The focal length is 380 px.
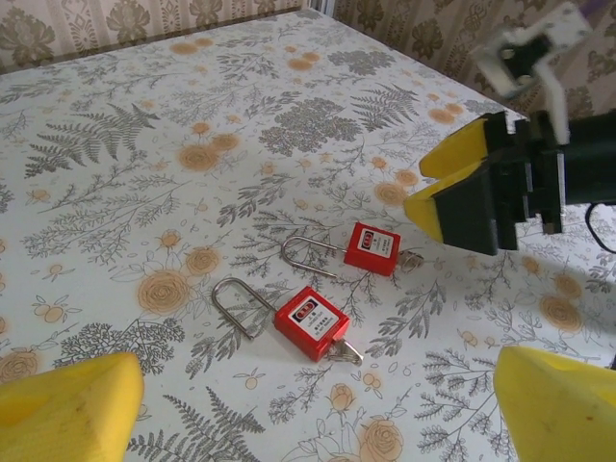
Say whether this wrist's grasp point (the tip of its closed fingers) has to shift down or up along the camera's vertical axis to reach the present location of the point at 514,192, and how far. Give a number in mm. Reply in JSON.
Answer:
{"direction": "up", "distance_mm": 58}

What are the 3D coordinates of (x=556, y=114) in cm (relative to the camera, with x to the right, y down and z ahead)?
(14.8, -7.1, 22.4)

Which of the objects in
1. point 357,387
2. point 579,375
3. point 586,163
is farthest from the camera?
point 357,387

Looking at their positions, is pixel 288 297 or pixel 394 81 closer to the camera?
pixel 288 297

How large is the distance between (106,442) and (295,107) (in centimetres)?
48.7

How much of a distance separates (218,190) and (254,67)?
0.917ft

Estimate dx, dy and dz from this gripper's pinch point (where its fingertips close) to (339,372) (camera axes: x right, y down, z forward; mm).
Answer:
(19, 71, 188)

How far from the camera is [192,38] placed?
0.605m

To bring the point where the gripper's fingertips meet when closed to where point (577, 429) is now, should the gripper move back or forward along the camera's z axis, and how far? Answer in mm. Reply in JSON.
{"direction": "back", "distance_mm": 27}

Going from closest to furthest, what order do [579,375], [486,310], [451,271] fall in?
[579,375]
[486,310]
[451,271]

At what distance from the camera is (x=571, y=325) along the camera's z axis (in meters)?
0.344

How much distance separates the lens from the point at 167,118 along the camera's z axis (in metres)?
0.454

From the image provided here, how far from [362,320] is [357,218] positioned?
11.8 cm

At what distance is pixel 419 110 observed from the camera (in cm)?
56.6

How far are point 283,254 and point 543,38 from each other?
24.5 centimetres

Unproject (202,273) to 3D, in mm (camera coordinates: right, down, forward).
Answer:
(-93, 36, 320)

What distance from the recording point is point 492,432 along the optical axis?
270 millimetres

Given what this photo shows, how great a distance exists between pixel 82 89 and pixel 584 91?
2.387 feet

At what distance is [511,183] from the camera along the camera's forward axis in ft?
0.734

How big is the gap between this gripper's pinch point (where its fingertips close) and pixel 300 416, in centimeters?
18.8

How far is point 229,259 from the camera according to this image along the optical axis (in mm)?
334

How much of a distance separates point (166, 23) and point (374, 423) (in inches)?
25.70

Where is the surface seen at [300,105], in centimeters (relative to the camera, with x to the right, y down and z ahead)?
(-1.5, -17.6, 52.2)

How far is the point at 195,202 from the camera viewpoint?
1.220ft

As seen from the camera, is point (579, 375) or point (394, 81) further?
point (394, 81)

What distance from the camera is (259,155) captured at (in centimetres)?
43.5

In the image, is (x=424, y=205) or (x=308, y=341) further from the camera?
(x=308, y=341)
